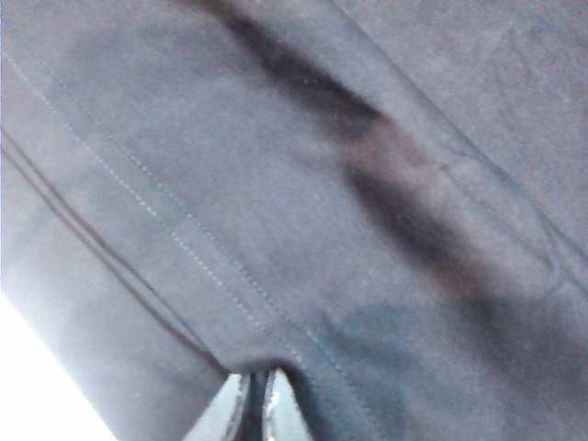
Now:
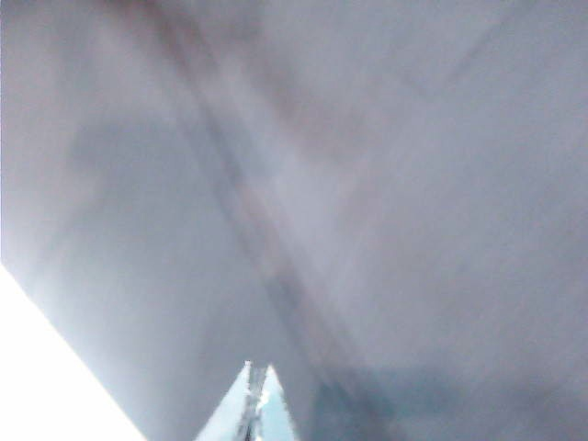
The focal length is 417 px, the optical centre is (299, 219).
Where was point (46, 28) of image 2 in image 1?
out of view
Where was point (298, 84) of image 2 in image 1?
out of view
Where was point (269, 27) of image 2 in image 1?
out of view
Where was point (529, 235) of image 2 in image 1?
out of view
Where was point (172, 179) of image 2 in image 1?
out of view
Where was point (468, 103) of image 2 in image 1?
out of view
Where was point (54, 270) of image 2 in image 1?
out of view
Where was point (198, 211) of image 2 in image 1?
out of view
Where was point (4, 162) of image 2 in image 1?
out of view
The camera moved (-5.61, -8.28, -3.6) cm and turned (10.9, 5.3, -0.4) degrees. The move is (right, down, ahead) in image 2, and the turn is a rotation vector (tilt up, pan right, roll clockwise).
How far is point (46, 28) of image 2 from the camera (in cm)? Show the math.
Same point in image 1: out of view, so can't triangulate
Estimated depth ≈ 20.6 cm
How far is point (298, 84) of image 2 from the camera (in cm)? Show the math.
Same point in image 1: out of view, so can't triangulate
Estimated depth ≈ 20.3 cm
